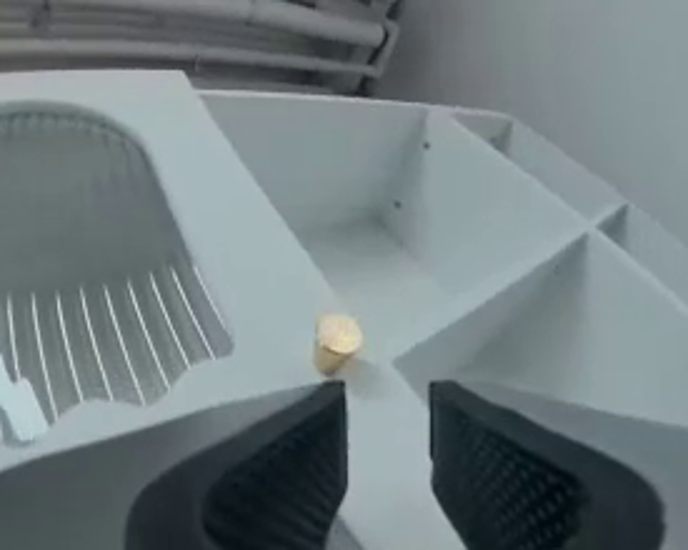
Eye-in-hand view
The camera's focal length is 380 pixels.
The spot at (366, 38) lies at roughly 106.5 centimeters from the camera.
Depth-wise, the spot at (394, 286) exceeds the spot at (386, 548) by 49.3 centimeters.
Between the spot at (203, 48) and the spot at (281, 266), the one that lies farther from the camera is the spot at (203, 48).
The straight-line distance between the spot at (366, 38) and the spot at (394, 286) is 90.0 centimeters.
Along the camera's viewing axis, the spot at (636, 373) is 42.0 centimeters out.
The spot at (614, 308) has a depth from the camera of 42.6 centimeters.
